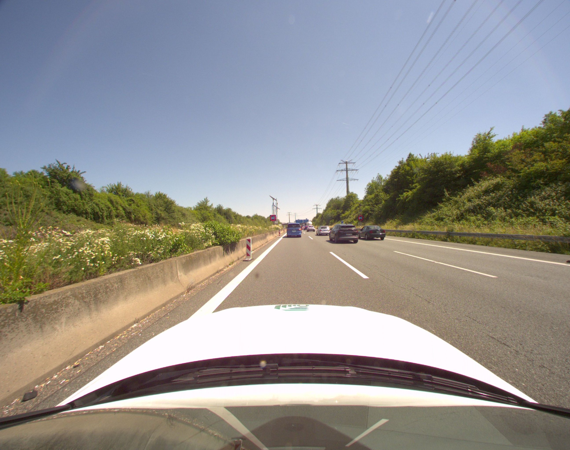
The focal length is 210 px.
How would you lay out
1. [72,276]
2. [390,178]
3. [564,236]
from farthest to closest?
1. [390,178]
2. [564,236]
3. [72,276]

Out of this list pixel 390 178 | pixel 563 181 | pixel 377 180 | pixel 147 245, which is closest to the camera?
pixel 147 245

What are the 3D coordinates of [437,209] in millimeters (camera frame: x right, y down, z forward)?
(19557, -1824, 28065)

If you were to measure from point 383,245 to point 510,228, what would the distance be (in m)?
8.59

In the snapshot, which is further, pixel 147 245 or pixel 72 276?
pixel 147 245

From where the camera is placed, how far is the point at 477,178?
89.5 feet

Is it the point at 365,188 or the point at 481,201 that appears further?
the point at 365,188

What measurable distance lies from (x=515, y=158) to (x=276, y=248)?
71.5 feet

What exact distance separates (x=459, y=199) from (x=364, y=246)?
55.2 feet

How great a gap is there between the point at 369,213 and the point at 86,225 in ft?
166

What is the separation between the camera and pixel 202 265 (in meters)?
6.21

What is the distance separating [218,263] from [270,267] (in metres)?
1.83

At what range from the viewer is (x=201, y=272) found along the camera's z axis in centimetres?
609

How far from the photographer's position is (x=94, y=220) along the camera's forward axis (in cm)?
2876

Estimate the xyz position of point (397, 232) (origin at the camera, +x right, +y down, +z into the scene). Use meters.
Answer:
(13.92, 1.13, 27.47)

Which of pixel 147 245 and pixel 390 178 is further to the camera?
pixel 390 178

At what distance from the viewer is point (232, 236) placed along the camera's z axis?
8931mm

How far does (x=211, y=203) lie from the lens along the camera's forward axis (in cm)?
7496

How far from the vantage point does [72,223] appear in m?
25.0

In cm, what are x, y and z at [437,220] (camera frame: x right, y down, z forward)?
(1660, -32, 2387)

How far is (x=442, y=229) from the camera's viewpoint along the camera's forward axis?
62.8 ft

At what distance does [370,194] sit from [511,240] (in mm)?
53490

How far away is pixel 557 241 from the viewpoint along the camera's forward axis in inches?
407
